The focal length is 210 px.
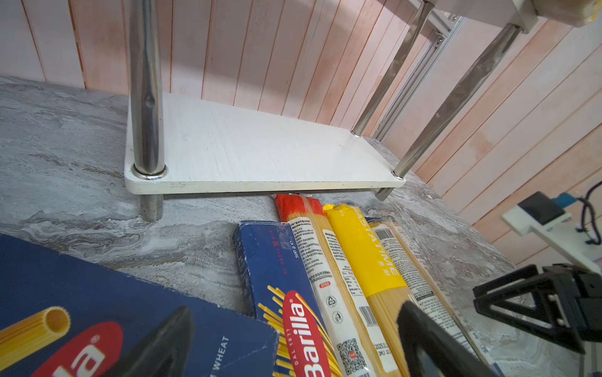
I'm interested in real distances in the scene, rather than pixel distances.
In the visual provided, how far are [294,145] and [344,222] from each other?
0.499ft

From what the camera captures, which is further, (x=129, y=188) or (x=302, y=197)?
(x=302, y=197)

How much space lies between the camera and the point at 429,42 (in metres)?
0.719

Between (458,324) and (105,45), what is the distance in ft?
2.291

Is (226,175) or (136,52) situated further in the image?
(226,175)

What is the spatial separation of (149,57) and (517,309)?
1.564ft

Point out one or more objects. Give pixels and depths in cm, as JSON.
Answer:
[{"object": "Spaghetti box", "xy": [277, 261], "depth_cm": 22.9}, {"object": "wide Barilla box", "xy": [97, 294], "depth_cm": 12.9}]

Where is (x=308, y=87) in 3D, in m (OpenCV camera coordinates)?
(0.039, -0.292, 0.616)

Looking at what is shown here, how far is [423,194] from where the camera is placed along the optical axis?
0.645m

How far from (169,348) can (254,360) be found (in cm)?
7.8

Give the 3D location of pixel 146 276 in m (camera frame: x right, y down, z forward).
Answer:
(-0.145, 0.075, 0.207)

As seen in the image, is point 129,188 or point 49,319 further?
point 129,188

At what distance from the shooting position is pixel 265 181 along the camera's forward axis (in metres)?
0.275

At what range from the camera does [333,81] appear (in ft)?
2.115

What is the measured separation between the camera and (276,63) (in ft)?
1.745

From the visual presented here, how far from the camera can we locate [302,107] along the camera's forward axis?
65.3 cm

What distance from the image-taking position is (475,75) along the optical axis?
0.348 metres

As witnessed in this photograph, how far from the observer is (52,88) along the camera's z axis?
0.336m
